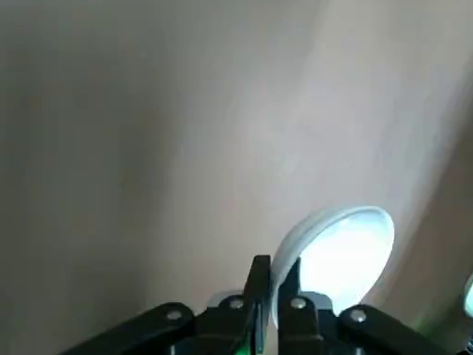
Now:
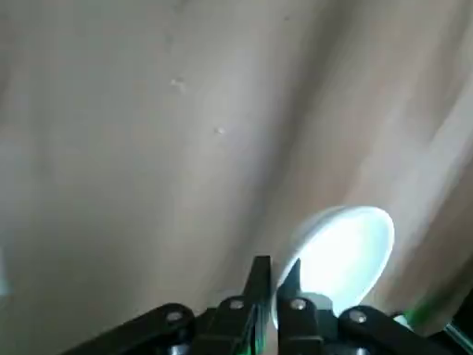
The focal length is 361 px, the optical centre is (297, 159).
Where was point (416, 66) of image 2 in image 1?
[347, 18]
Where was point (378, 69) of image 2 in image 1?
[286, 21]
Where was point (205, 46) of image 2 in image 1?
out of view
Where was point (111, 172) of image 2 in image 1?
out of view
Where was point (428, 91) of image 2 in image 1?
[373, 52]
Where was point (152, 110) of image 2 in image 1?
out of view
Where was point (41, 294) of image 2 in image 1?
out of view
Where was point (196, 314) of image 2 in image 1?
on the gripper
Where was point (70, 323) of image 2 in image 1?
out of view
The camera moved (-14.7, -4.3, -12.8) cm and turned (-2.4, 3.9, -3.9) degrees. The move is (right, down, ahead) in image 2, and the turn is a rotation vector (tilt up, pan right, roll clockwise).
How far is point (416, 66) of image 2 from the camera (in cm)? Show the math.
Match in image 1: (347, 18)
Lens distortion: small
Without the rotation = (347, 18) rotated by (2.4, -3.9, 3.9) degrees = (333, 4)
Disparity in x = 333 - 416 = -83 px
Pixels from centre = 333 - 297 = 36 px
Depth = (focal length * move right - pixels from centre * move ahead) / disparity = (361 * (-14.7) - 36 * (-12.8)) / (-83) = (-5306.7 - (-460.8)) / (-83) = -4845.9 / (-83) = 58.4 cm
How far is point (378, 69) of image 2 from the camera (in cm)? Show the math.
Match in image 1: (286, 21)
Lens distortion: small
Without the rotation = (286, 21) rotated by (2.4, -3.9, 3.9) degrees = (271, 2)
Disparity in x = 271 - 378 = -107 px
Pixels from centre = 271 - 297 = -26 px
Depth = (focal length * move right - pixels from centre * move ahead) / disparity = (361 * (-14.7) - (-26) * (-12.8)) / (-107) = (-5306.7 - 332.8) / (-107) = -5639.5 / (-107) = 52.7 cm
